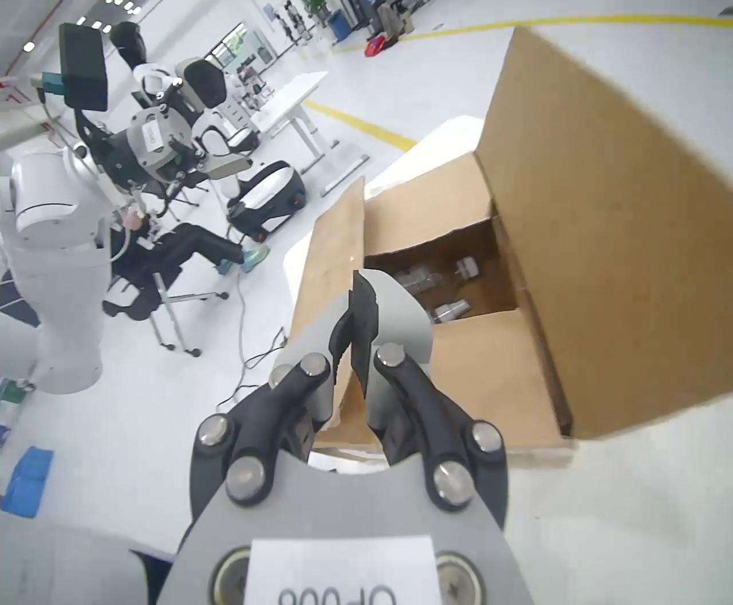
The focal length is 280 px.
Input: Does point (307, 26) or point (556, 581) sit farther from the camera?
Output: Point (307, 26).
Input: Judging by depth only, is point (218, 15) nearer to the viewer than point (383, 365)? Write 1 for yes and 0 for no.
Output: 0
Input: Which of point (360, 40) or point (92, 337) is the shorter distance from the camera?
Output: Point (92, 337).
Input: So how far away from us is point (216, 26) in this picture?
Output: About 16.5 feet.
